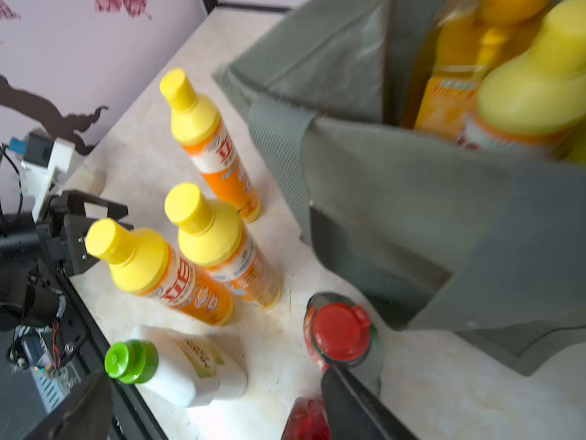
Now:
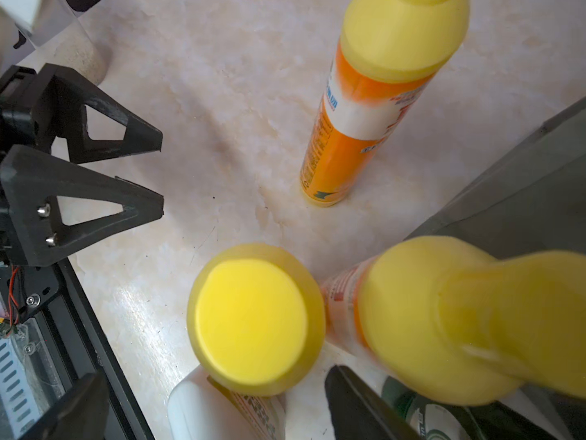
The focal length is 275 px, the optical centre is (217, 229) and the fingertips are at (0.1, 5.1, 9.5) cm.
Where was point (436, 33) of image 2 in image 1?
[198, 118]
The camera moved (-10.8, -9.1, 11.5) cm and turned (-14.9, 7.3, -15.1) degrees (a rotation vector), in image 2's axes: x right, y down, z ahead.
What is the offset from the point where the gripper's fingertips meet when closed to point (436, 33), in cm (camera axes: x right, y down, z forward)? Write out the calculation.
In image 1: (198, 118)
Lens distortion: small
Without the rotation = (198, 118) rotated by (14.9, -7.3, 15.1) degrees = (202, 15)
Disparity in x = 202 - 436 = -234 px
Pixels from centre = 202 - 217 = -15 px
Depth = (focal length * move right - pixels from centre * move ahead) / disparity = (275 * (-10.8) - (-15) * 11.5) / (-234) = (-2970 - (-172.5)) / (-234) = -2797.5 / (-234) = 12.0 cm
Right of the camera: about 9.6 cm
Down from the camera: about -8.0 cm
From the fingertips = (right, down, depth) - fingertips = (9.6, -8.0, 12.0) - (0.1, 5.1, 9.5) = (9.5, -13.1, 2.5) cm
Would the fingertips close on that exact spot? no
